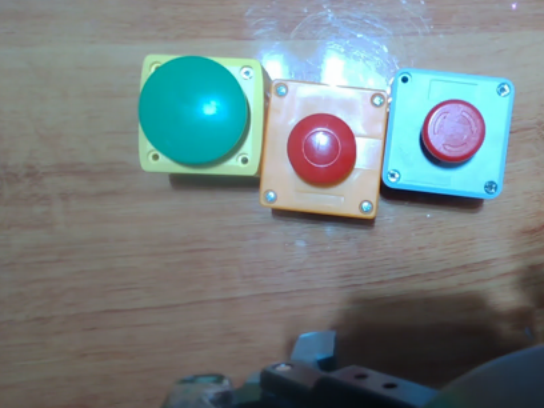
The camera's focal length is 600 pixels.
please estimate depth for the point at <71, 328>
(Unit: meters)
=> 0.453
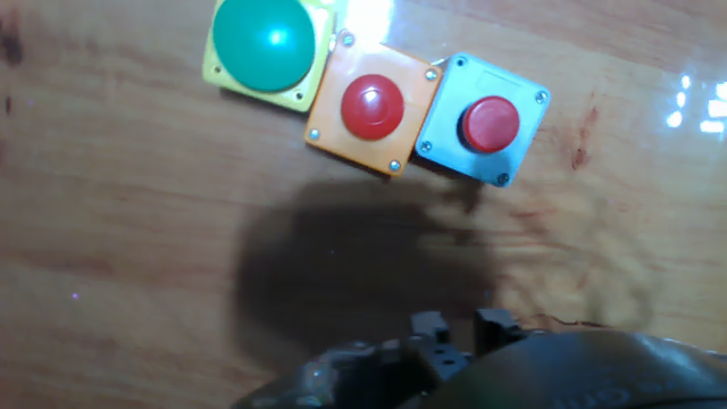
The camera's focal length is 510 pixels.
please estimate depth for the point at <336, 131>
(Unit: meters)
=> 0.344
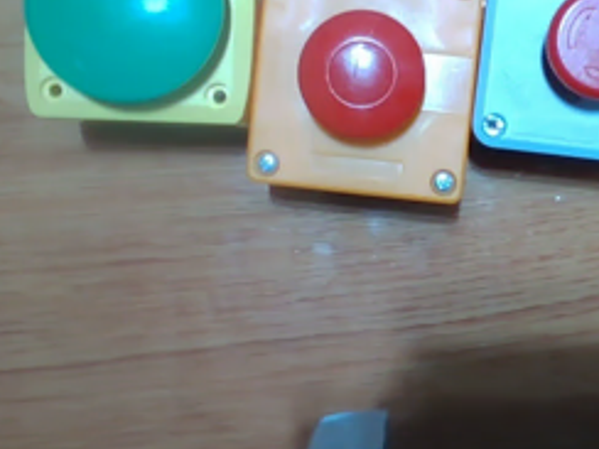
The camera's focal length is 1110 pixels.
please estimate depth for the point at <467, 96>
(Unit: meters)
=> 0.357
